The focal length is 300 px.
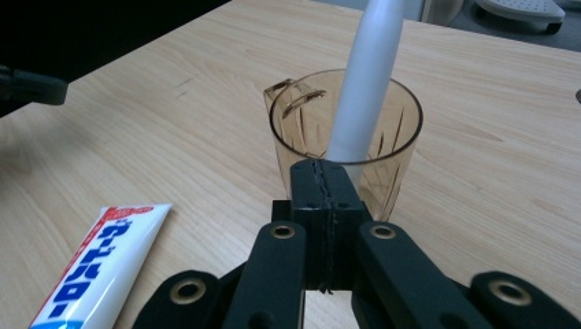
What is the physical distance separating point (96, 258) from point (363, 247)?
0.195m

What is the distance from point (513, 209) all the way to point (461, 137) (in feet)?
0.251

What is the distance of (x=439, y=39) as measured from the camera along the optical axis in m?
0.383

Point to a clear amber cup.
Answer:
[387,180]

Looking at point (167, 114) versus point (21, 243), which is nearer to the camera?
point (21, 243)

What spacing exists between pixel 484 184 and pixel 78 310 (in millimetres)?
288

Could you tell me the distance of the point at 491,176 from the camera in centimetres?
23.6

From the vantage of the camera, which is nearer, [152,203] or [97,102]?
[152,203]

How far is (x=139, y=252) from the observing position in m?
0.206

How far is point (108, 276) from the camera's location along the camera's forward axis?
0.615 ft

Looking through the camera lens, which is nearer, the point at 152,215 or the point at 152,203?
the point at 152,215

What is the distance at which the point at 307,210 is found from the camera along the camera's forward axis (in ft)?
0.264

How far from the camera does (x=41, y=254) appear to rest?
0.756 ft

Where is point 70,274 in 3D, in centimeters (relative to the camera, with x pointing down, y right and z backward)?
(6.9, -13.8, -18.6)

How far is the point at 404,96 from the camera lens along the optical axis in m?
0.163

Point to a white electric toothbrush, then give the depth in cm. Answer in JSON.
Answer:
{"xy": [363, 82], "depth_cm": 15.5}

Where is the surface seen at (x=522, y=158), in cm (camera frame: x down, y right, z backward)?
(-0.5, 19.2, -24.4)

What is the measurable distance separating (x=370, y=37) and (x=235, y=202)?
6.31 inches

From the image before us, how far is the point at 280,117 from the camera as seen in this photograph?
176 mm

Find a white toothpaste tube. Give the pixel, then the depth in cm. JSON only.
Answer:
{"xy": [99, 267], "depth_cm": 18.9}
